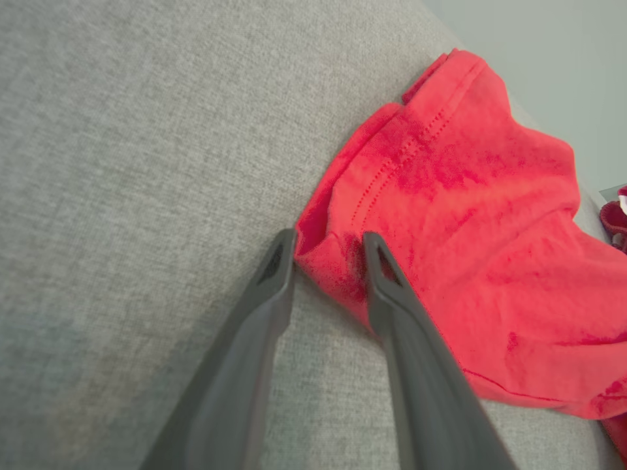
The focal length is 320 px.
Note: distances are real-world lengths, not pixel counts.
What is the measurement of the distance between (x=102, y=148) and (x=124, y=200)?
14 mm

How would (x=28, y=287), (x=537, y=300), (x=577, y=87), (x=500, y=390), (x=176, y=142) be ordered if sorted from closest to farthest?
(x=28, y=287) < (x=176, y=142) < (x=500, y=390) < (x=537, y=300) < (x=577, y=87)

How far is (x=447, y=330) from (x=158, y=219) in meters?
0.109

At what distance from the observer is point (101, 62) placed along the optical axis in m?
0.082

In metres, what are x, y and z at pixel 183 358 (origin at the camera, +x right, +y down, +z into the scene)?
(-0.031, 0.030, 0.077)

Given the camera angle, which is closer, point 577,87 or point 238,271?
point 238,271

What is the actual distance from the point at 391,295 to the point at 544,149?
133 mm

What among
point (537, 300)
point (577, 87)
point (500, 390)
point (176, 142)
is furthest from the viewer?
point (577, 87)

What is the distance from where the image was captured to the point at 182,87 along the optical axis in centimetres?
9.3

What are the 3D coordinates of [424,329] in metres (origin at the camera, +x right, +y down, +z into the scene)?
(0.024, 0.021, 0.070)

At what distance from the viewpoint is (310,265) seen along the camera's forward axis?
91 millimetres

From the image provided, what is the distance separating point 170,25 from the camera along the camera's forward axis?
0.096 metres

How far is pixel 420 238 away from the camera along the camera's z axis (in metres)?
0.126

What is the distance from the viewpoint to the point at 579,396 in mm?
150

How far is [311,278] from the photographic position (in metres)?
0.095

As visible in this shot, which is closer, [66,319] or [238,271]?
[66,319]

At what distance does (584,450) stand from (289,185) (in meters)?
0.235

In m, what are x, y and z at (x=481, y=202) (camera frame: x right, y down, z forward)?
(0.076, -0.015, 0.142)

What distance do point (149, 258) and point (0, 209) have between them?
30mm

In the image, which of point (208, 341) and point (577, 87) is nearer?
point (208, 341)

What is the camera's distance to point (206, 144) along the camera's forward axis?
0.092 metres

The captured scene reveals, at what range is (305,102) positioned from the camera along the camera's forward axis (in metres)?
0.119

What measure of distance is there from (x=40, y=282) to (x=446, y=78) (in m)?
0.148
